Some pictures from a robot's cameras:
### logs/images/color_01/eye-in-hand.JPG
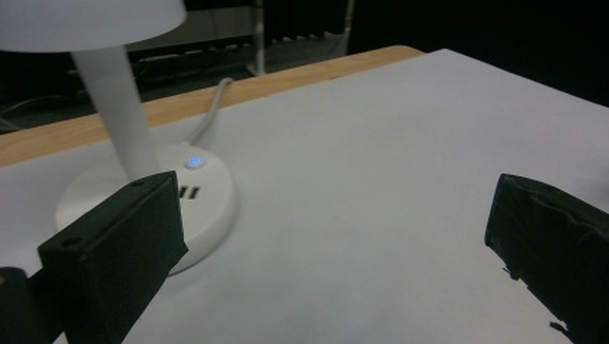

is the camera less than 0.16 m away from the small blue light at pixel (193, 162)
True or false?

false

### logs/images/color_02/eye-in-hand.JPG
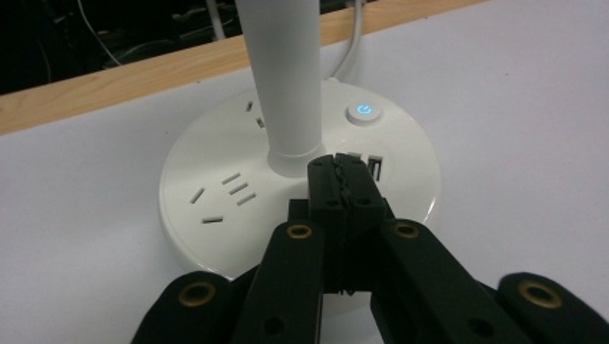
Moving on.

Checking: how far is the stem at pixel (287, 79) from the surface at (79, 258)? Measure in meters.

0.128

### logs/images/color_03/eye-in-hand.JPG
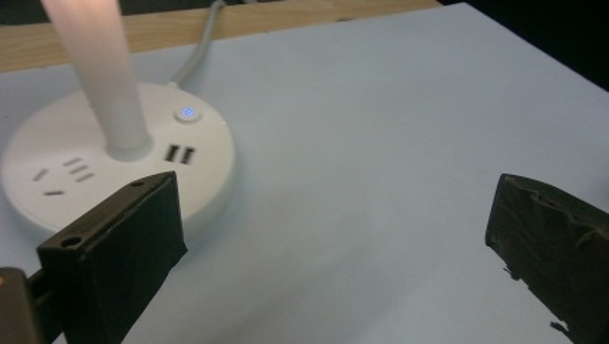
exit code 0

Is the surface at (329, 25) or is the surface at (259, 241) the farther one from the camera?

surface at (329, 25)

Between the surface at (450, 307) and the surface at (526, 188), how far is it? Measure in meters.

0.143

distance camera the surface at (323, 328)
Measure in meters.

0.167

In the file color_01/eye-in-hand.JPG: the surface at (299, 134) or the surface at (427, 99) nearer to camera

surface at (299, 134)

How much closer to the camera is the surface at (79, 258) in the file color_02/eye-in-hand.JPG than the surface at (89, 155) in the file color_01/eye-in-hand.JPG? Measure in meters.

0.149

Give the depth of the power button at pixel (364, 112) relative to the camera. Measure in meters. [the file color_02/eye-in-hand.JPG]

0.143

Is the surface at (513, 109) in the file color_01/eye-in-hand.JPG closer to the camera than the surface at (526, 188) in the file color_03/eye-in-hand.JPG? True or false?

false

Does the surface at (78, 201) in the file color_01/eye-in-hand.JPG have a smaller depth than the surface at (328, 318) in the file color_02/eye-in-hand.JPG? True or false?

false

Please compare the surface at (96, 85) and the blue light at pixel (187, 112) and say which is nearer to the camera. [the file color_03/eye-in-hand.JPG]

surface at (96, 85)

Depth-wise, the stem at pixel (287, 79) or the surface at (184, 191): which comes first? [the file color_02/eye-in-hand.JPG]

stem at pixel (287, 79)

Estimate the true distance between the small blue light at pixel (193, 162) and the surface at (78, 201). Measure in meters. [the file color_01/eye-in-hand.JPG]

0.079

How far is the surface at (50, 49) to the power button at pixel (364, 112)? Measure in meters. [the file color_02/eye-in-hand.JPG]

1.326

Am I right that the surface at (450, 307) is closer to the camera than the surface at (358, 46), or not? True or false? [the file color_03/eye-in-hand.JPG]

true

